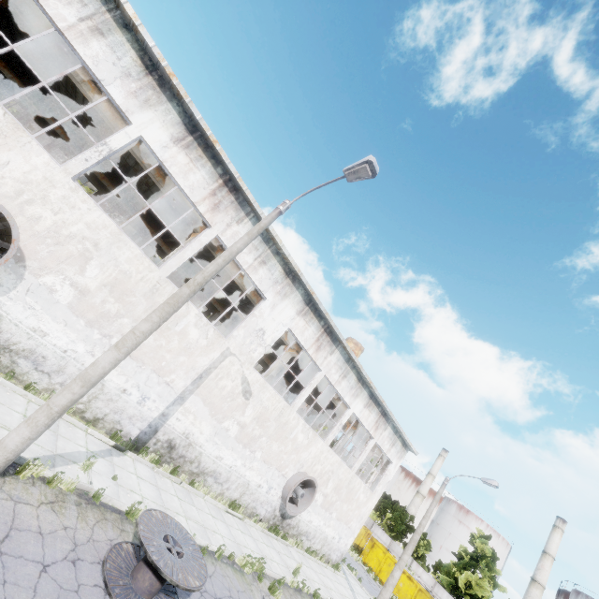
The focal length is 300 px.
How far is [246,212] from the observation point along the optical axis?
12.7m

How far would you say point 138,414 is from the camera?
1151 centimetres

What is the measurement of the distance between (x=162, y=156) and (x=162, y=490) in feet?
39.0

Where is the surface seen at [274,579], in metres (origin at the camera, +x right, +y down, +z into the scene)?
(-0.89, 10.11, 10.80)

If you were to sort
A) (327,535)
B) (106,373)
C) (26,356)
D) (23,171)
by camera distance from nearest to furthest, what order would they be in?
(106,373) → (23,171) → (26,356) → (327,535)

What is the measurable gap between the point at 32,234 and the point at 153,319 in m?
5.44

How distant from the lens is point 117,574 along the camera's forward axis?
20.3 ft

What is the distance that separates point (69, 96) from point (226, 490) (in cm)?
2501

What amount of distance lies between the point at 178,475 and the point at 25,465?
25.3ft

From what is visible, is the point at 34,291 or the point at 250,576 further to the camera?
the point at 250,576

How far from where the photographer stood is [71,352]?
392 inches

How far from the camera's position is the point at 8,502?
18.6 ft

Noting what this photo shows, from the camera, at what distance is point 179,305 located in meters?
7.32

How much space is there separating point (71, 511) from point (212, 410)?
6.80 meters

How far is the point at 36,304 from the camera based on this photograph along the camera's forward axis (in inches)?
363

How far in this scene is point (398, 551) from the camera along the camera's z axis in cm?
3678

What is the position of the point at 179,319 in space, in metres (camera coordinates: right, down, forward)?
(-4.75, 0.79, 11.83)

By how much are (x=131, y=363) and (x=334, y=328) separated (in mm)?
9745

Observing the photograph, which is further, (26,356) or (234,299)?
(234,299)

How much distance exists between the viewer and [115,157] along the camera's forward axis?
21.7 m

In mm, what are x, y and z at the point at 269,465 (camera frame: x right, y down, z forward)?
(-1608, 8784, 15836)

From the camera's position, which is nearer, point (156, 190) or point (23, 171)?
point (23, 171)

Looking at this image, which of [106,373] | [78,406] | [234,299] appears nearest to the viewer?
[106,373]
